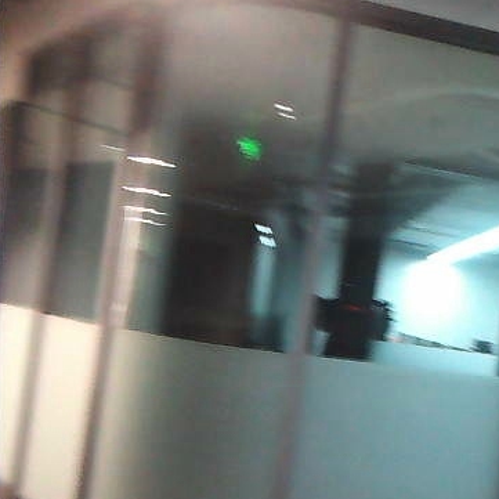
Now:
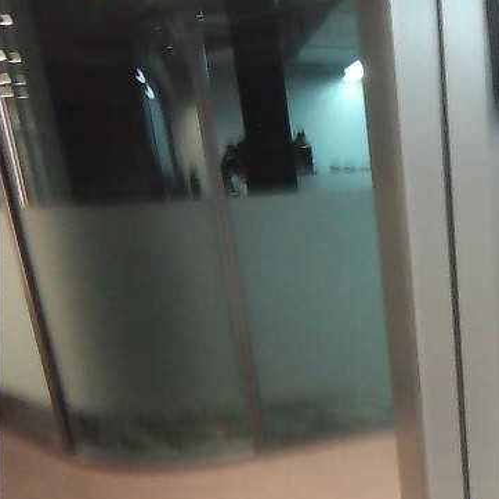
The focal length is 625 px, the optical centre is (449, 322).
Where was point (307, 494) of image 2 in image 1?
out of view
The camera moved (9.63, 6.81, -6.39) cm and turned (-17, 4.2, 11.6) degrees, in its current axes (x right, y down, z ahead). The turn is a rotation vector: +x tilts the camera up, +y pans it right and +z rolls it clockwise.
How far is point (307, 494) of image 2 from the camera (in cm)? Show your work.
Match in image 1: out of view, so can't triangulate
Depth ≈ 244.3 cm
